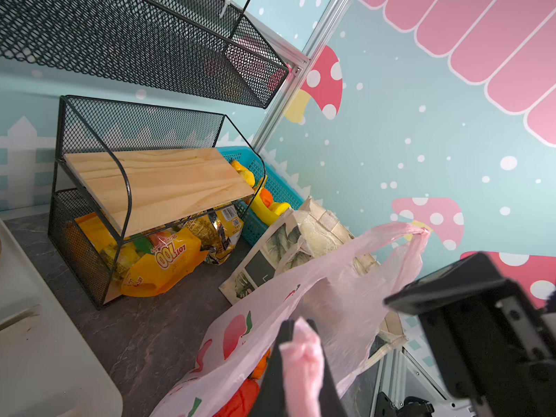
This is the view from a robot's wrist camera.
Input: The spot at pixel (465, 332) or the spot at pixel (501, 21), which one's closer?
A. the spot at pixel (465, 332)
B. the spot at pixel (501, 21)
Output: A.
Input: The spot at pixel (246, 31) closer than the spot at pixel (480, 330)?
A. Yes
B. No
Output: B.
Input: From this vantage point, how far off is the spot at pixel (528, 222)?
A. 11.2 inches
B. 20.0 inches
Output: B.
